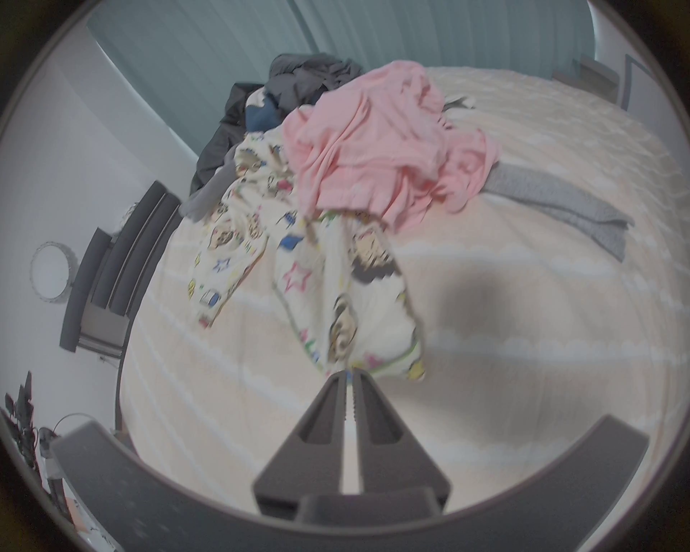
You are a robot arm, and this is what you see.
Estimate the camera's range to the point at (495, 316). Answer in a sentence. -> Its depth is about 11.7 centimetres.
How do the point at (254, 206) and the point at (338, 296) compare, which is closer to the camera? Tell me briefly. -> The point at (338, 296), it seems.
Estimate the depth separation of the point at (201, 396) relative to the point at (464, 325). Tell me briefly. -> Just about 4.3 centimetres.
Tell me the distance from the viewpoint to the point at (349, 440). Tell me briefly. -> Depth: 11.3 centimetres.
